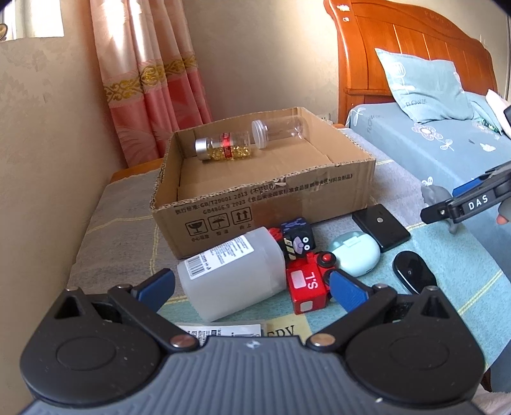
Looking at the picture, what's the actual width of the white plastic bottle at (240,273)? About 8.2cm, judging by the image.
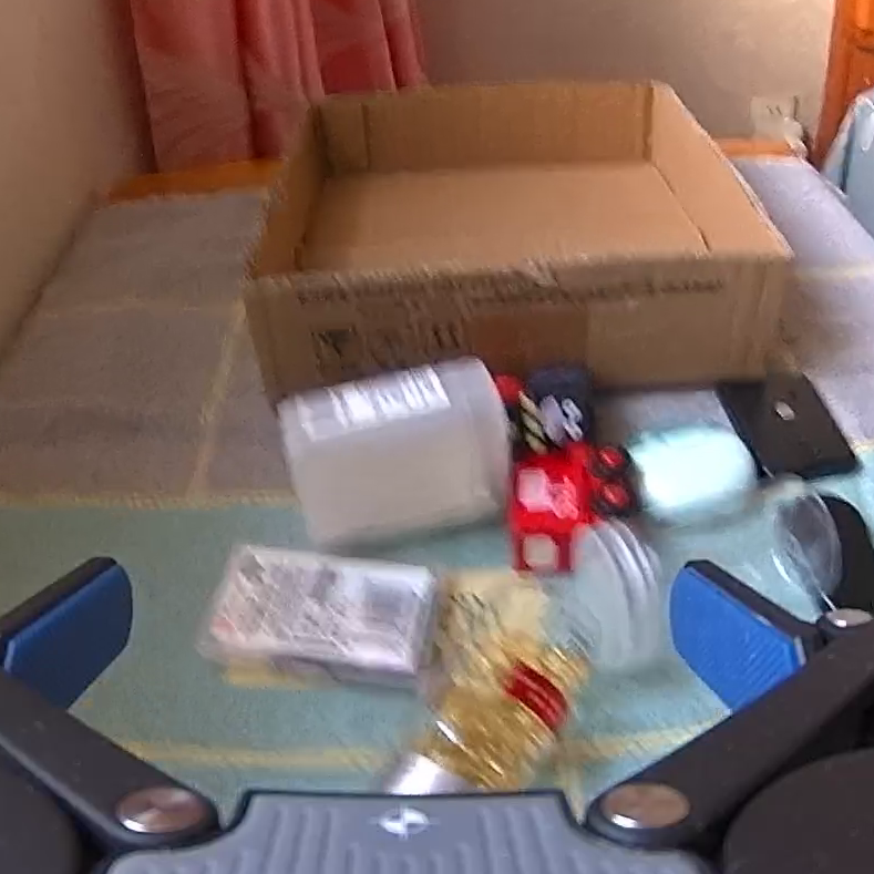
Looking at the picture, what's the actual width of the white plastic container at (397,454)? About 8.3cm, judging by the image.
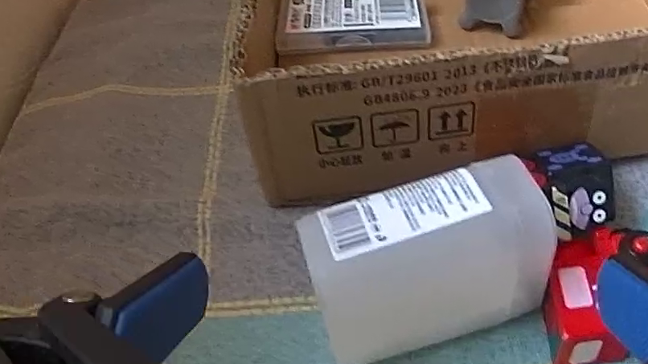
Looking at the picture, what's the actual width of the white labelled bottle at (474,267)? About 8.1cm, judging by the image.
